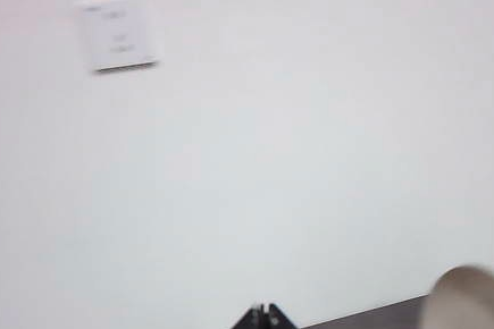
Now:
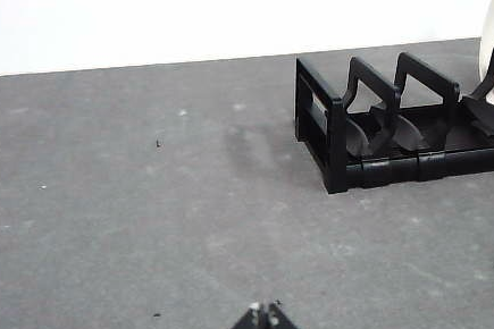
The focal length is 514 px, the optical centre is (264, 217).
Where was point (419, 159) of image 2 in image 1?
out of view
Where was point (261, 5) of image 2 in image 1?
[234, 308]
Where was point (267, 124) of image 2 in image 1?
out of view
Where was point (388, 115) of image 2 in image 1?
out of view
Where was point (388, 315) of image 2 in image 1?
out of view
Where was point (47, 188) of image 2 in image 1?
out of view
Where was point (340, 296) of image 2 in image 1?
out of view
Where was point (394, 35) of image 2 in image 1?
[350, 308]
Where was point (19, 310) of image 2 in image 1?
out of view
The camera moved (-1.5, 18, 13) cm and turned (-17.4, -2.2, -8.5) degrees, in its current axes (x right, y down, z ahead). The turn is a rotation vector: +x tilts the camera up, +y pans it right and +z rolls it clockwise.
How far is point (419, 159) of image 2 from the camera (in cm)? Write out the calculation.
In image 1: out of view, so can't triangulate
Estimated depth ~ 42.5 cm
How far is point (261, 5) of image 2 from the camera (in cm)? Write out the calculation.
In image 1: (234, 308)
Lens distortion: small
With the camera's turn undone = (234, 308) rotated by (17.4, 2.2, 8.5) degrees = (253, 147)
Parallax in y = 147 - 5 = 142 px
Pixels from centre = 147 - 217 = -70 px
Depth = (focal length * move down - pixels from centre * move ahead) / parallax = (514 * 18 - (-70) * 13) / 142 = (9252 - (-910)) / 142 = 10162 / 142 = 71.6 cm
